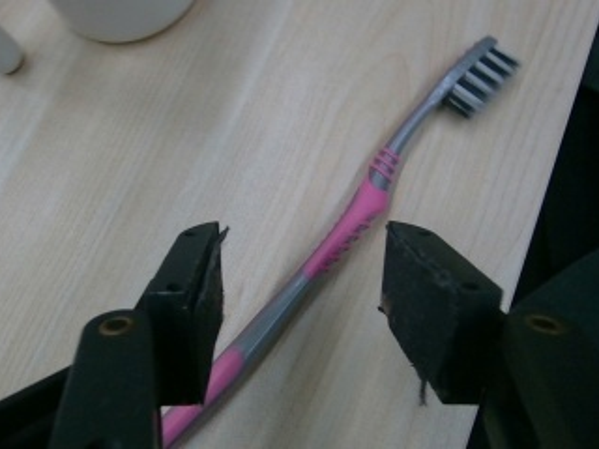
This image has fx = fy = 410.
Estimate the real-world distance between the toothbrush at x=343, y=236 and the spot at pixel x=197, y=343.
7.2 centimetres

